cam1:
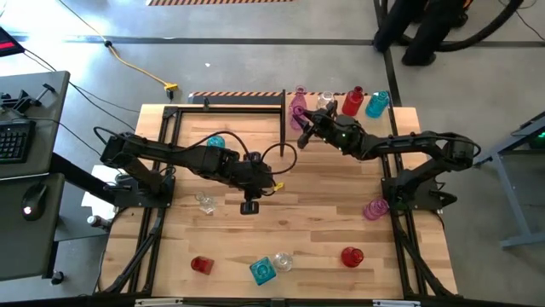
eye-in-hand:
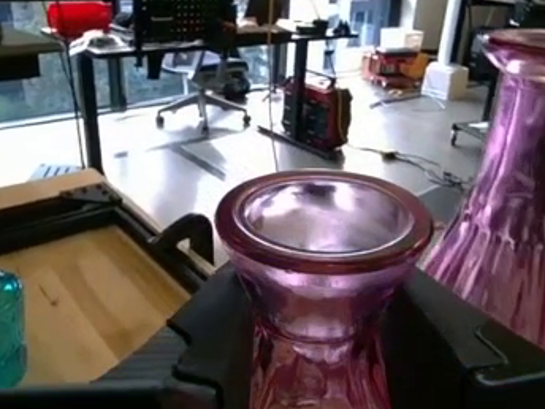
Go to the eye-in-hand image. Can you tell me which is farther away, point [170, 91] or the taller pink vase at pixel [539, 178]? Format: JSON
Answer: {"value": "point [170, 91]"}
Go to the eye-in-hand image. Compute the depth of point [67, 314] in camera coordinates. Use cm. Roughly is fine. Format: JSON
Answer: {"value_cm": 47}
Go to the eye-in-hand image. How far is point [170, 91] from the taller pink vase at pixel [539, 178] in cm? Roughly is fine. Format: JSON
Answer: {"value_cm": 379}
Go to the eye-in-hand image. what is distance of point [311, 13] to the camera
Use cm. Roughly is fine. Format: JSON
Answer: {"value_cm": 457}
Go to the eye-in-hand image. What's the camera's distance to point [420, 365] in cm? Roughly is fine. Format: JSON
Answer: {"value_cm": 7}
